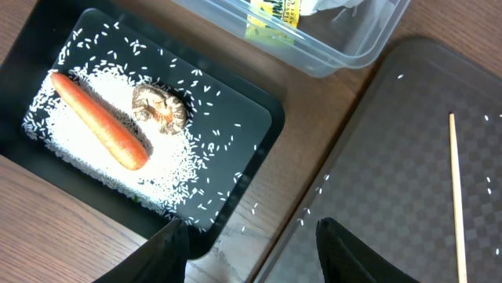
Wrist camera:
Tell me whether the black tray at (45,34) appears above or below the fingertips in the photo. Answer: Above.
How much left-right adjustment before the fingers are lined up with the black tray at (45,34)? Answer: Left 22.0 cm.
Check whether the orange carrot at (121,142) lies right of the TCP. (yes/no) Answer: No.
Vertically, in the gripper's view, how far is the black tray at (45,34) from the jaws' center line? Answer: Up 5.7 cm.
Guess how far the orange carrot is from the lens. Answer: Approximately 26.1 cm.
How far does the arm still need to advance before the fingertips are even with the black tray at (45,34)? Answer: Approximately 22.0 cm.
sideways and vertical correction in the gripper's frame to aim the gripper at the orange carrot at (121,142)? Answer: Left 13.5 cm, down 4.4 cm.
